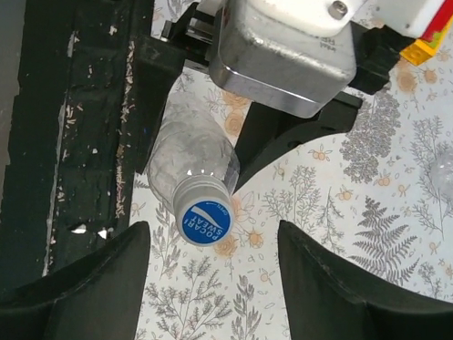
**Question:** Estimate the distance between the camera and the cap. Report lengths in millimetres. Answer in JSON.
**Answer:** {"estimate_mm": 176}

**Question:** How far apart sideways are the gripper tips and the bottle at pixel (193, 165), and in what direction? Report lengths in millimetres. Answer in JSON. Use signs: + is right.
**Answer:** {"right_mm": -13}

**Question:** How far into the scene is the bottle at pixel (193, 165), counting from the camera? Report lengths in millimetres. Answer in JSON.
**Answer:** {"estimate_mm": 208}

